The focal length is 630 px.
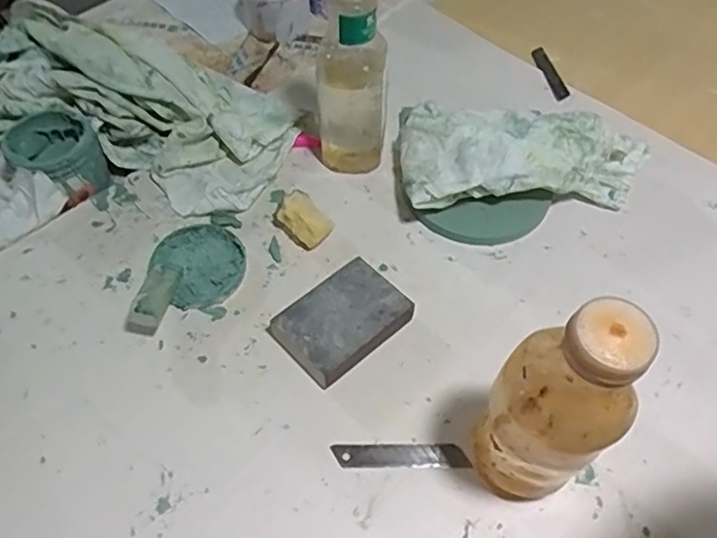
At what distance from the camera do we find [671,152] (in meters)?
0.642

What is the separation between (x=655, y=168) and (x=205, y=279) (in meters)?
0.452

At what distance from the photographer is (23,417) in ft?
1.592

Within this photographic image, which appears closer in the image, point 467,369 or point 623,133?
point 467,369

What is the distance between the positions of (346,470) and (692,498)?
0.249 metres

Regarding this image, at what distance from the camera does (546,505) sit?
1.479 ft

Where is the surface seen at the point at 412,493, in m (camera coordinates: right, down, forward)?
(0.039, 0.162, 0.454)

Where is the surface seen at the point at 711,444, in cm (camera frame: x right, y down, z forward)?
(26.6, 13.2, 47.8)

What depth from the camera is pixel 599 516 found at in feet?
1.466

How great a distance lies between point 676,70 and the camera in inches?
28.92

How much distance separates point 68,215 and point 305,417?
0.301 metres

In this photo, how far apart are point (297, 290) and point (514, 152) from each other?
229 mm

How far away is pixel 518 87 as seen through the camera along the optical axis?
70.5cm

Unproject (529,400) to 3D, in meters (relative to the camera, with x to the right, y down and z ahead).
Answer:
(0.093, 0.072, 0.342)

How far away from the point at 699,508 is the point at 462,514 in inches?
6.61

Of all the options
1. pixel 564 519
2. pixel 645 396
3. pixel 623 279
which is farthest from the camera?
pixel 623 279

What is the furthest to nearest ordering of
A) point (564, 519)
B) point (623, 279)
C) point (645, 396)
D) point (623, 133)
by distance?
point (623, 133), point (623, 279), point (645, 396), point (564, 519)

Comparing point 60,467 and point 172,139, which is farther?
point 172,139

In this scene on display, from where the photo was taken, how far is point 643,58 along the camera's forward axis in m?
0.748

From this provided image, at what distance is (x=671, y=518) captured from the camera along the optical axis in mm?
447

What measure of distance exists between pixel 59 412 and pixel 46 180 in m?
0.210

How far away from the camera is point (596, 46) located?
2.489 feet

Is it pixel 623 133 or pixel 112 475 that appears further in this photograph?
pixel 623 133
